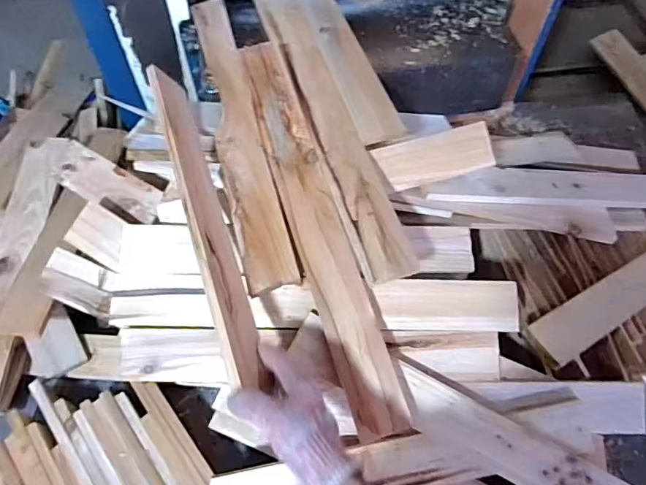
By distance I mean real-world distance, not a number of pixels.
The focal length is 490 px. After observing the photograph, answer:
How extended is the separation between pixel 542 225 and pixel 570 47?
6.050 ft

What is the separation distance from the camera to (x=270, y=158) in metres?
0.70

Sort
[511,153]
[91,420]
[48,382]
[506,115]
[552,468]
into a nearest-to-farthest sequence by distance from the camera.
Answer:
[552,468] → [91,420] → [48,382] → [511,153] → [506,115]

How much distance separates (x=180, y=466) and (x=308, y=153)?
0.46 metres

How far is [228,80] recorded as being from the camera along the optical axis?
749 mm

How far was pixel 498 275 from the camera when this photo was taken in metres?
0.81

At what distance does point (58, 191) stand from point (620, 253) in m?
0.97

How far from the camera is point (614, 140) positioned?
109.4 centimetres

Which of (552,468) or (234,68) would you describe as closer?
(552,468)

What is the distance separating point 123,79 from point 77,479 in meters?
0.65

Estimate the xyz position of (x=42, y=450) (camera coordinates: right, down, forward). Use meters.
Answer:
(-0.382, 0.284, 0.674)

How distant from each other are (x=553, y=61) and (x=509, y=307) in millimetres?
1996

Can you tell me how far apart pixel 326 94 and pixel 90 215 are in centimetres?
38.7

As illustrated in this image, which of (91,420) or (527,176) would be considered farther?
(527,176)

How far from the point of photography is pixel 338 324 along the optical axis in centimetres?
63.3

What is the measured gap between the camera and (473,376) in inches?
26.19

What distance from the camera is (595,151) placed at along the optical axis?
3.371 ft

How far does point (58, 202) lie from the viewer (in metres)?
0.84

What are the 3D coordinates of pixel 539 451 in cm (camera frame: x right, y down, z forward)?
(27.6, 26.6, 62.8)

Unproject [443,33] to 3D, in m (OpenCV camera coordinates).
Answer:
(0.206, -0.357, 0.845)

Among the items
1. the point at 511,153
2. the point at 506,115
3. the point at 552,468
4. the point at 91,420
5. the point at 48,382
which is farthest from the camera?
the point at 506,115

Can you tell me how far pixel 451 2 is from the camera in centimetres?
88.9

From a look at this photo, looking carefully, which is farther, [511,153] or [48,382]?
[511,153]
